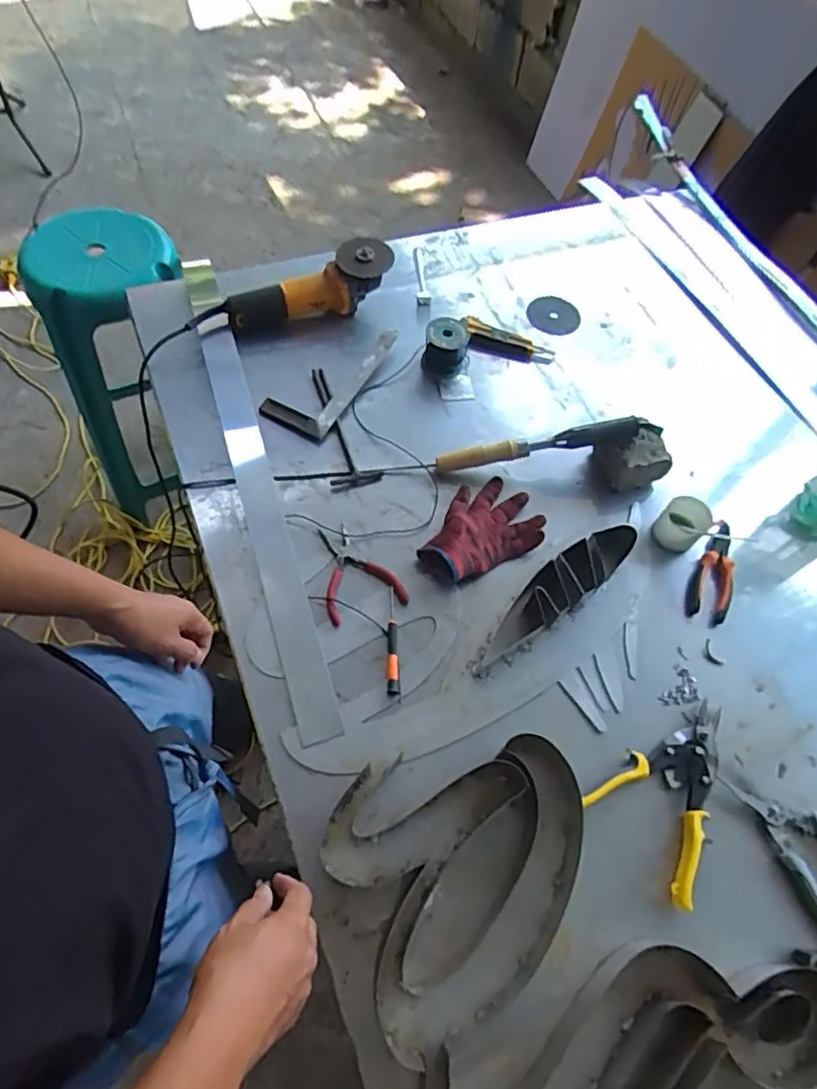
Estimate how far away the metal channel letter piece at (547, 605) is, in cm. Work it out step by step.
Edges: (479, 664), (635, 528)
Real size ≈ 27.5 cm
Size in the image = √((635 - 479)² + (664 - 528)²) = 207 px
Focal length ≈ 620 px
Depth = focal length × real size / size in the image = 620 × 27.5 / 207 = 82.4 cm
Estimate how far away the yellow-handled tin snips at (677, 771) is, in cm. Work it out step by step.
Edges: (586, 808), (705, 701)
Real size ≈ 18.7 cm
Size in the image = √((705 - 586)² + (808 - 701)²) = 160 px
Depth = focal length × real size / size in the image = 620 × 18.7 / 160 = 72.5 cm
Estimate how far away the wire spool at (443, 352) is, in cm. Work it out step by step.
Edges: (445, 316), (445, 378)
Real size ≈ 10.0 cm
Size in the image = 378 - 316 = 62 px
Depth = focal length × real size / size in the image = 620 × 10.0 / 62 = 100.0 cm
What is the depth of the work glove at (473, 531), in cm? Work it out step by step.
Edges: (416, 557), (528, 501)
Real size ≈ 17.6 cm
Size in the image = √((528 - 416)² + (557 - 501)²) = 125 px
Depth = focal length × real size / size in the image = 620 × 17.6 / 125 = 87.3 cm
